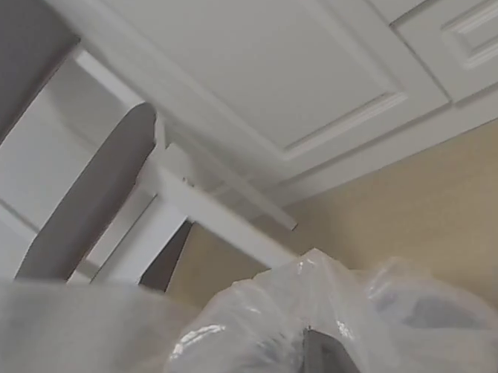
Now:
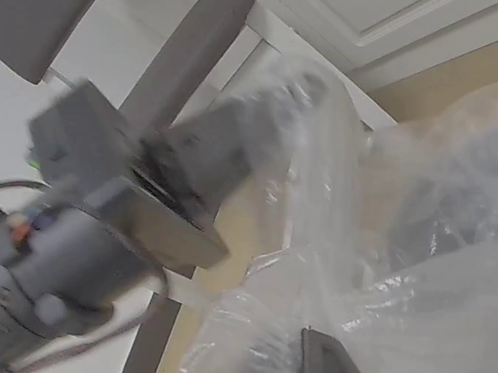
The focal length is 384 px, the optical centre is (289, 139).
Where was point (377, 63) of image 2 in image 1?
[303, 176]
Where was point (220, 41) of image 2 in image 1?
[111, 201]
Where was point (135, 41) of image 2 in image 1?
[69, 147]
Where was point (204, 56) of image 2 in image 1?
[97, 216]
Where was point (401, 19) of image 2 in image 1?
[323, 136]
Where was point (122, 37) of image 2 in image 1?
[56, 142]
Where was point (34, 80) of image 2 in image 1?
out of view
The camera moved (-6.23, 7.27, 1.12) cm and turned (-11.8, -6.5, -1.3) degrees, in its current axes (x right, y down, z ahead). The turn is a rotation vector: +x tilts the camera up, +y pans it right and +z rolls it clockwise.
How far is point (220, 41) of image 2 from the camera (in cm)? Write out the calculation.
Match in image 1: (111, 201)
Lens distortion: too large to triangulate
Depth ≈ 34.4 cm
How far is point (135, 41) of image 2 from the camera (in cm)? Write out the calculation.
Match in image 1: (69, 147)
Lens distortion: too large to triangulate
Depth ≈ 96.5 cm
